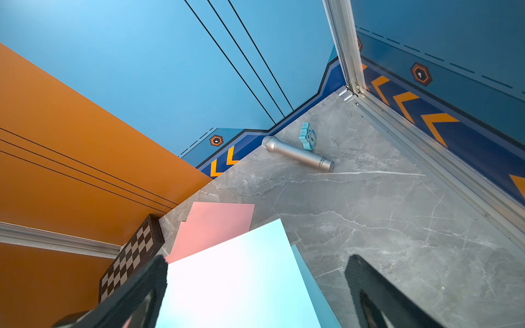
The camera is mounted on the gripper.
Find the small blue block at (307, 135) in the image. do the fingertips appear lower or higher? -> Lower.
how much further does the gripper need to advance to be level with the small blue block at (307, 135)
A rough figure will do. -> 39 centimeters.
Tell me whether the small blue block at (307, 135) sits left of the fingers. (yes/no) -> No.
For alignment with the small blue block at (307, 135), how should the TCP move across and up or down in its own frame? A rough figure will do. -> Right 13 centimeters and down 7 centimeters.
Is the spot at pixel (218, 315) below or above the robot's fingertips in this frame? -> Below.
